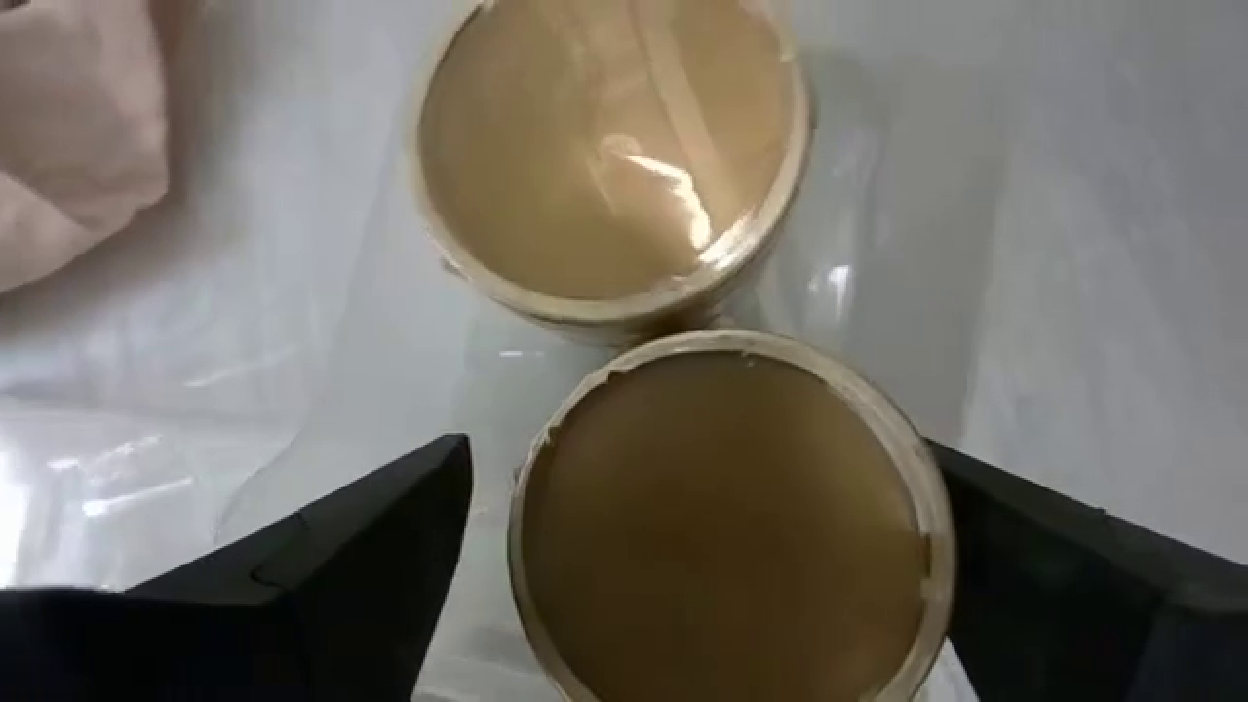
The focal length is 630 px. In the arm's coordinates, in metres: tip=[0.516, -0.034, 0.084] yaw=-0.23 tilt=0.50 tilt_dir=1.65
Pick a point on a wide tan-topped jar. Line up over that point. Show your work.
Wide tan-topped jar: pixel (730, 539)
Where the gripper would land: (686, 466)
Offset right in the image ~ 0.008 m
Offset up in the image ~ -0.007 m
Image right, in the arm's axes = (cos(yaw), sin(yaw)) = (cos(-0.23), sin(-0.23)) = (0.974, -0.228)
Image up, in the arm's axes = (-sin(yaw), cos(yaw)) = (0.228, 0.974)
Move = offset right * image right + offset up * image up = 0.008 * (0.974, -0.228) + (-0.007) * (0.228, 0.974) = (0.006, -0.009) m
Target = tip + move = (0.516, -0.034) + (0.006, -0.009) = (0.522, -0.043) m
Length of the move = sqrt(0.006**2 + (-0.009)**2) = 0.011 m
Lined up before moving (within 0.02 m)? 0.011 < 0.02, so yes
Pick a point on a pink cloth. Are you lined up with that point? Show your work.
Pink cloth: pixel (84, 168)
Where the gripper would land: (686, 466)
Offset right in the image ~ -0.206 m
Offset up in the image ~ 0.096 m
Image right, in the arm's axes = (cos(yaw), sin(yaw)) = (cos(-0.23), sin(-0.23)) = (0.974, -0.228)
Image up, in the arm's axes = (-sin(yaw), cos(yaw)) = (0.228, 0.974)
Move = offset right * image right + offset up * image up = -0.206 * (0.974, -0.228) + 0.096 * (0.228, 0.974) = (-0.179, 0.140) m
Target = tip + move = (0.516, -0.034) + (-0.179, 0.140) = (0.337, 0.106) m
Length of the move = sqrt((-0.179)**2 + 0.140**2) = 0.227 m
Lined up (within 0.02 m)? 0.227 >= 0.02, so no
